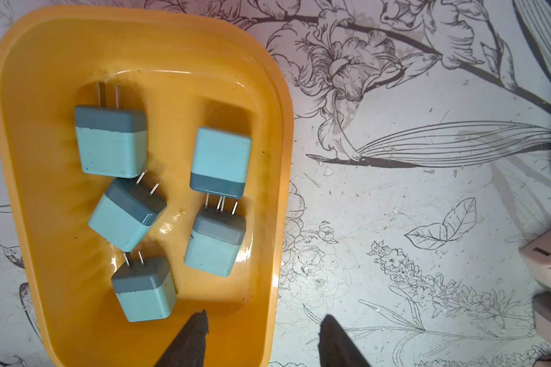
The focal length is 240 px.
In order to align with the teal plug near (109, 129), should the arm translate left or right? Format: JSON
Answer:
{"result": "left"}
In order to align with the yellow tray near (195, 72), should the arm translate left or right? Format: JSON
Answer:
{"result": "left"}
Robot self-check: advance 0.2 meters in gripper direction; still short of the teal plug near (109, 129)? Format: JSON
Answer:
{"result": false}
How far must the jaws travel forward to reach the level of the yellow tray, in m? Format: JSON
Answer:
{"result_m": 0.141}
